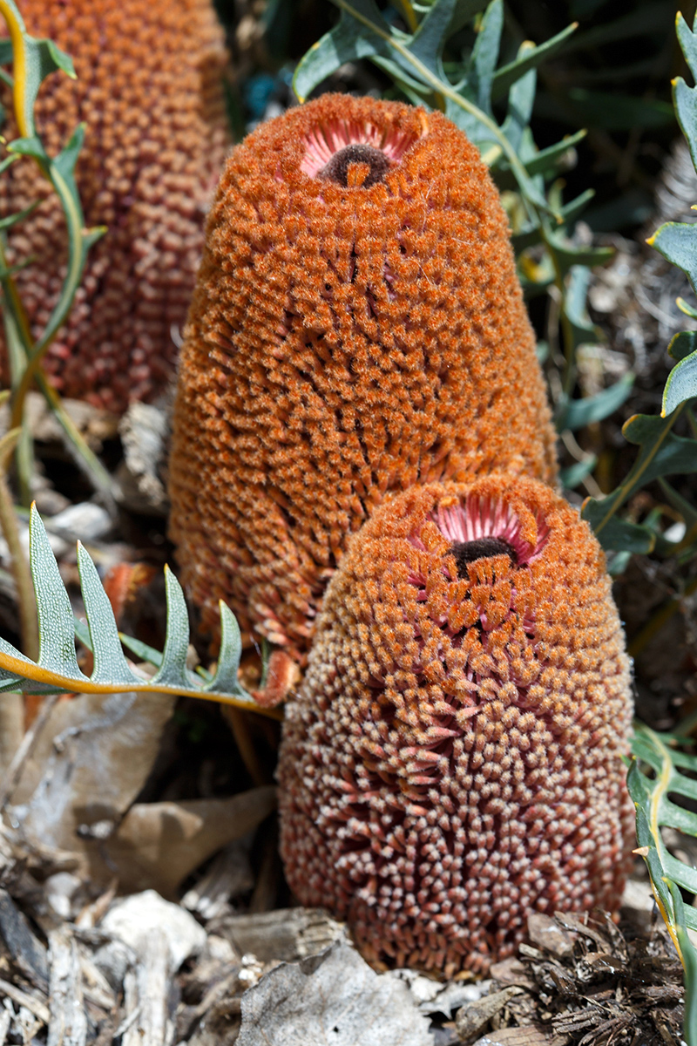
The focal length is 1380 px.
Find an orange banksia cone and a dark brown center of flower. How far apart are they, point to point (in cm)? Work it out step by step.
Orange banksia cone: at (341, 350), depth ~ 32.5 cm
Dark brown center of flower: at (356, 157), depth ~ 32.1 cm
Difference in the image plane ~ 4.5 cm
Depth difference = 32.5 - 32.1 = 0.4 cm
Distance = sqrt(difference in the image plane**2 + depth difference**2) = sqrt(4.5**2 + 0.4**2) = 4.5 cm
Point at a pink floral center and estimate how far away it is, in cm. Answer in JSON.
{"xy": [486, 530], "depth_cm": 33.2}
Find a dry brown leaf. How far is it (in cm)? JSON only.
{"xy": [179, 837], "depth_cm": 38.8}
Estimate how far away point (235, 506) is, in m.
0.35
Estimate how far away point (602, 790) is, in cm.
33.3
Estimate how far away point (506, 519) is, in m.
0.33
